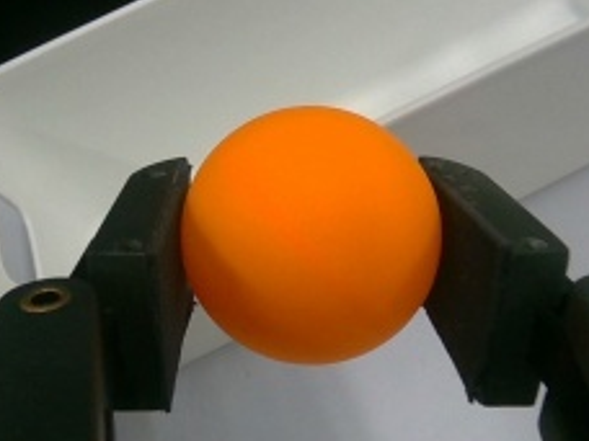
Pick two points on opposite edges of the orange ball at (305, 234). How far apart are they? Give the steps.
Real size ≈ 3.9 cm
Edge pixels: (182, 234), (440, 234)
Size in pixels = 440 - 182 = 258 px
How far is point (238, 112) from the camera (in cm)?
25.3
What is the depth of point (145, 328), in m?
0.074
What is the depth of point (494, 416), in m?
0.192
